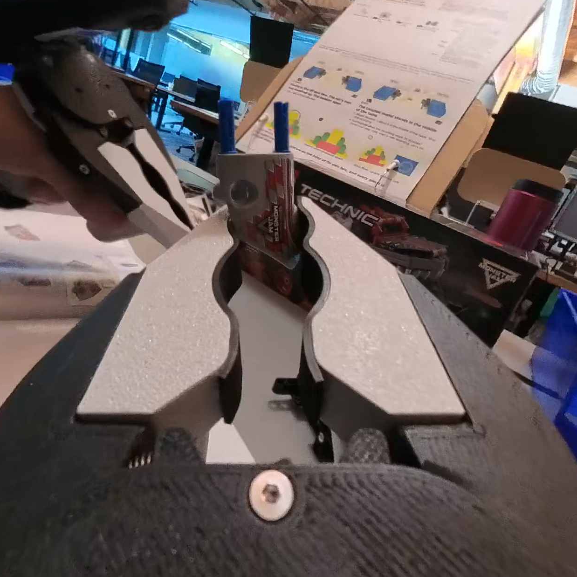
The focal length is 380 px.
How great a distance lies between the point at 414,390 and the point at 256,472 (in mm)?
32

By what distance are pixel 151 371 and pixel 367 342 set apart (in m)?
0.042

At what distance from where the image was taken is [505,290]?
31.4 cm

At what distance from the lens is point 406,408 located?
0.069 m

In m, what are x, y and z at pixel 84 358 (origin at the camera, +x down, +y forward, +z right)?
(0.013, 0.073, -0.039)

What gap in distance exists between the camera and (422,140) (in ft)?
1.594

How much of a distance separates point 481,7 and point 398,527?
724 millimetres

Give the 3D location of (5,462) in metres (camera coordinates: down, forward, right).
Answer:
(0.025, 0.059, -0.043)

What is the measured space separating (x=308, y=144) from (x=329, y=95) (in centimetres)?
9.4

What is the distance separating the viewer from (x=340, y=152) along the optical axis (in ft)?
1.701

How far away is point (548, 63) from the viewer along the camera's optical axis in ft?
14.610

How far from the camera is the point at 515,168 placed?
144.1 centimetres

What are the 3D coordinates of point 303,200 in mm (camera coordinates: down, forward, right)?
(-30, 123, 5)

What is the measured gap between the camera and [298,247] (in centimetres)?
12.4

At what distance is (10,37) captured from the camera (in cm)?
17.8

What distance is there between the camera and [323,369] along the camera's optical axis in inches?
2.91
